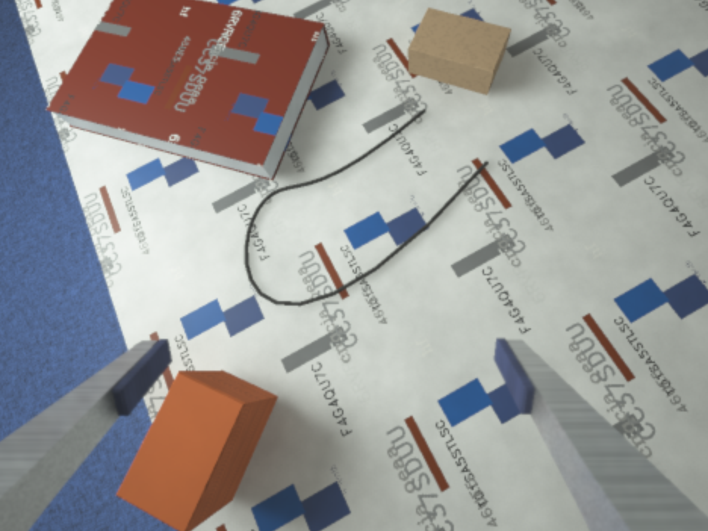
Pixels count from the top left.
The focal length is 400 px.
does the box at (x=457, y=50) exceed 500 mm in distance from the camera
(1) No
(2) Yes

1

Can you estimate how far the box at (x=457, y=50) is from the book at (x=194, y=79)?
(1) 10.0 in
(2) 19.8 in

1

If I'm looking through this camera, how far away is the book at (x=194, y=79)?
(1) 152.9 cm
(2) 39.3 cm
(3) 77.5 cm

2

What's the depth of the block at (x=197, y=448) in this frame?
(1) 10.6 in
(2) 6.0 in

1

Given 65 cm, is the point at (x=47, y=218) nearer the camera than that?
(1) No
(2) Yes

1

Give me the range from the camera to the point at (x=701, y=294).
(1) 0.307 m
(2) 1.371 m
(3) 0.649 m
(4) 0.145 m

1

